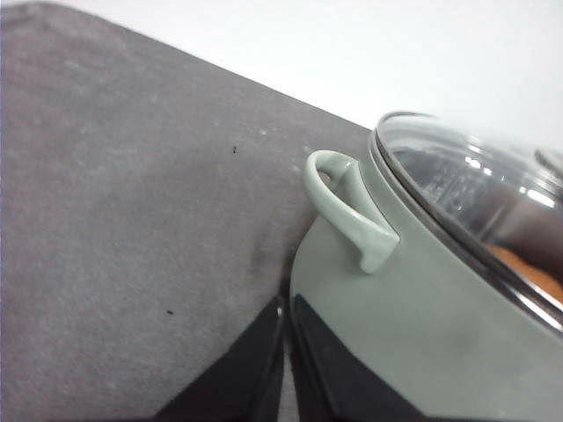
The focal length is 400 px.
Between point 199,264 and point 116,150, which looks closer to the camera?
point 199,264

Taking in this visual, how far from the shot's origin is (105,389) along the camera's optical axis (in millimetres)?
203

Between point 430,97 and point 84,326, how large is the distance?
2.216 feet

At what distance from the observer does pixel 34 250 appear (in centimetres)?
25.1

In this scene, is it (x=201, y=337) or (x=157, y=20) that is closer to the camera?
(x=201, y=337)

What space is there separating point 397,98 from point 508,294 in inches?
24.86

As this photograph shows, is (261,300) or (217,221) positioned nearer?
(261,300)

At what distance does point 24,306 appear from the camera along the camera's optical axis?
22.0 centimetres

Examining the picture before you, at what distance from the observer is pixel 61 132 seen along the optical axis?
14.16 inches

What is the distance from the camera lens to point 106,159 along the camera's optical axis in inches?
13.95

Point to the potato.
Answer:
(532, 273)

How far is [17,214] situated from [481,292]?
0.926 feet

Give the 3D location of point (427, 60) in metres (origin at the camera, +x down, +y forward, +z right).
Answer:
(-0.258, 0.689, 0.230)

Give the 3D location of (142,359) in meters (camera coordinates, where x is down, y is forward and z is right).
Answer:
(0.083, 0.223, -0.084)

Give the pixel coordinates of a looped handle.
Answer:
(348, 209)

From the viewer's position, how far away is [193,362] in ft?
0.767

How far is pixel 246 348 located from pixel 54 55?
0.522m

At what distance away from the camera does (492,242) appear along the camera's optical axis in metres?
0.356

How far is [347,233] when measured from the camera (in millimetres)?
185
